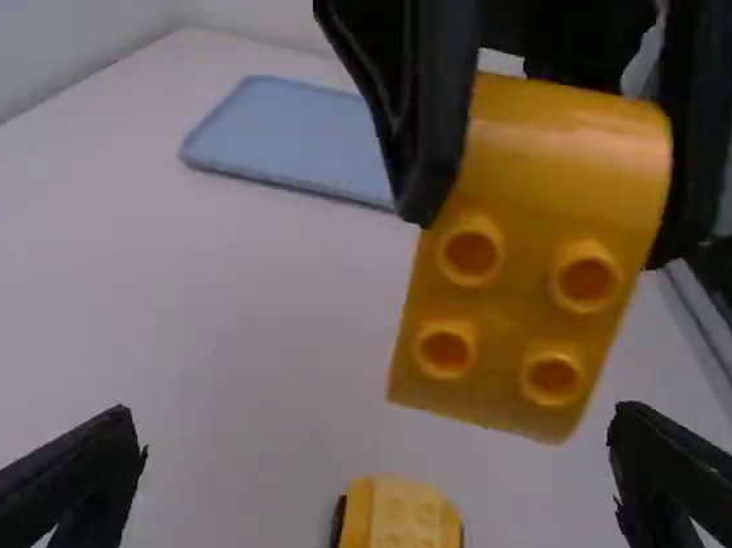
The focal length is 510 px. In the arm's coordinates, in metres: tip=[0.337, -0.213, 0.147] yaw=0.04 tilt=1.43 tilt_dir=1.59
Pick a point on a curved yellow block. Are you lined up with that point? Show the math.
Curved yellow block: at (513, 306)
Where the gripper would land, going straight down: (376, 432)
Gap right in the picture: about 0.015 m
Gap up in the picture: about -0.005 m (measured in the arm's xy plane; from this camera angle, the point appears above the landing spot)
Picture right, in the arm's axes = (cos(yaw), sin(yaw)) = (cos(0.04), sin(0.04)) = (0.999, 0.040)
Picture up, in the arm's axes = (-sin(yaw), cos(yaw)) = (-0.040, 0.999)
Move = gap right * picture right + gap up * picture up = 0.015 * (0.999, 0.040) + (-0.005) * (-0.040, 0.999) = (0.015, -0.004) m
Goal = tip + move = (0.337, -0.213) + (0.015, -0.004) = (0.352, -0.217) m
Length of the move = sqrt(0.015^2 + (-0.004)^2) = 0.016 m
Lined up (within 0.02 m)? 0.016 < 0.02, so yes
